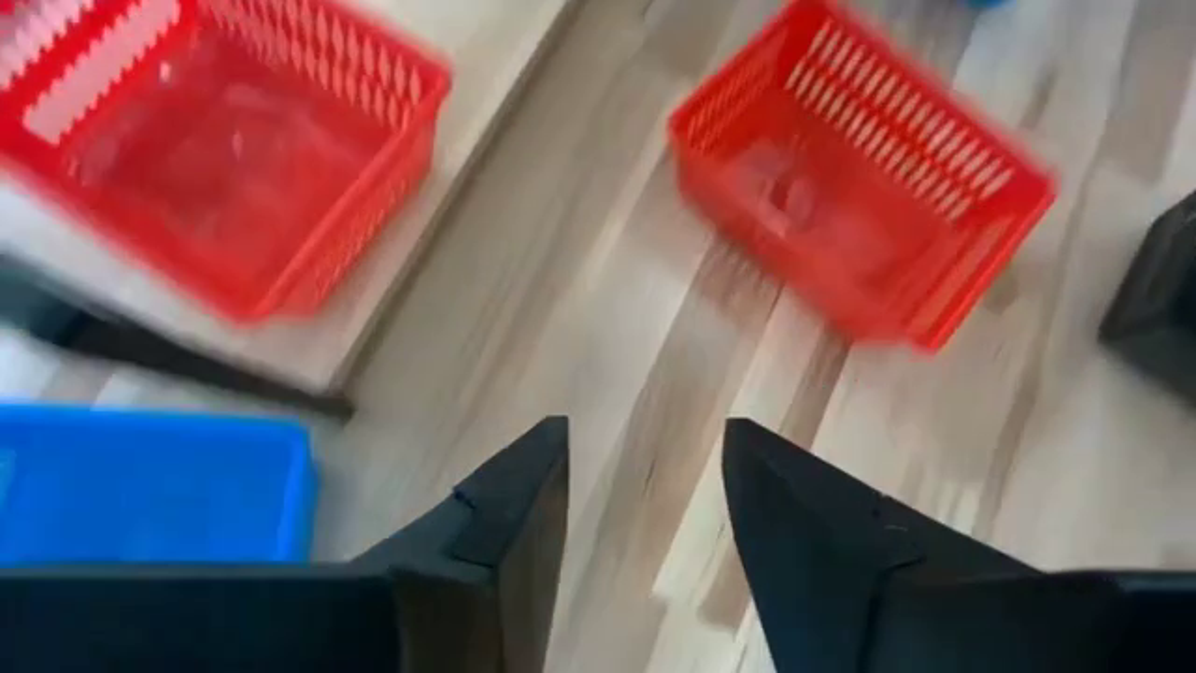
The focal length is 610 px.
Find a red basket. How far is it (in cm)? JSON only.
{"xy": [849, 171], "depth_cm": 33.0}
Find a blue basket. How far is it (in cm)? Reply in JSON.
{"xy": [139, 486], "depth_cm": 26.6}
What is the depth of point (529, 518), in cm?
7.0
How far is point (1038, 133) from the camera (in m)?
0.35
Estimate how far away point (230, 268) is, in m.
0.25
